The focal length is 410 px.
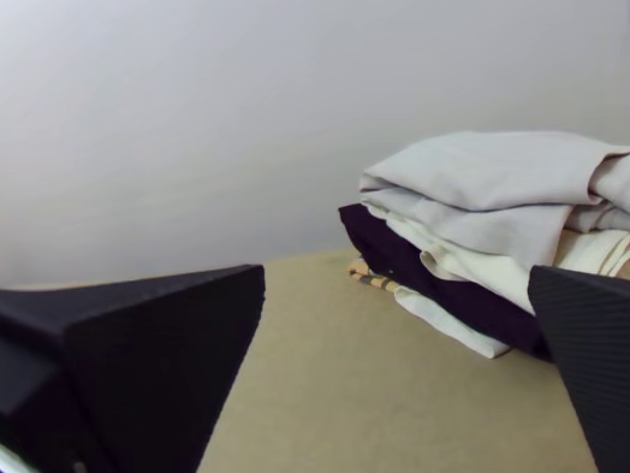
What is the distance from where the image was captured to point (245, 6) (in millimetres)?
561

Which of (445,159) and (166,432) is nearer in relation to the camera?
(166,432)

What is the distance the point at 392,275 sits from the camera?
0.419 meters

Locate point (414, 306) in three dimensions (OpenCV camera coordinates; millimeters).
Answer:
(91, 67, 377)

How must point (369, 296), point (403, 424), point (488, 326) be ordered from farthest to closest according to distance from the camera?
1. point (369, 296)
2. point (488, 326)
3. point (403, 424)

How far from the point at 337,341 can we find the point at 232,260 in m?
0.374

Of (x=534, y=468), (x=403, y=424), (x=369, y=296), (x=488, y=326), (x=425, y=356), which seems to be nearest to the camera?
(x=534, y=468)

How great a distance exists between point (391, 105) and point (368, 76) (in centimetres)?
5.6

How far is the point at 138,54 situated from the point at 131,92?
2.49 inches

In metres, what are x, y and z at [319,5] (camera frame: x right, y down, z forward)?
(-0.006, -0.342, 0.551)

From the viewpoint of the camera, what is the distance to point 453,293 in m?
0.319

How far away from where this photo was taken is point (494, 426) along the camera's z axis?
0.729 feet

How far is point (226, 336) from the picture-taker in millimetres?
89

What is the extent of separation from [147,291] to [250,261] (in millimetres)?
631

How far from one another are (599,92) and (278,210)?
581 mm

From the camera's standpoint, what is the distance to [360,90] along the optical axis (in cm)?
59.0

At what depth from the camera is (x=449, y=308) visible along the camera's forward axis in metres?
0.328

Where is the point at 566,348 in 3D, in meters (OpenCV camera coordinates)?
(0.054, 0.027, 0.078)

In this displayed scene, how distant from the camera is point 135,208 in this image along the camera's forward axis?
69.4cm

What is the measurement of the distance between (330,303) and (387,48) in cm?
38.3

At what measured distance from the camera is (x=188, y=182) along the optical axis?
0.665 metres

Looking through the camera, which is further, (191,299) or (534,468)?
(534,468)
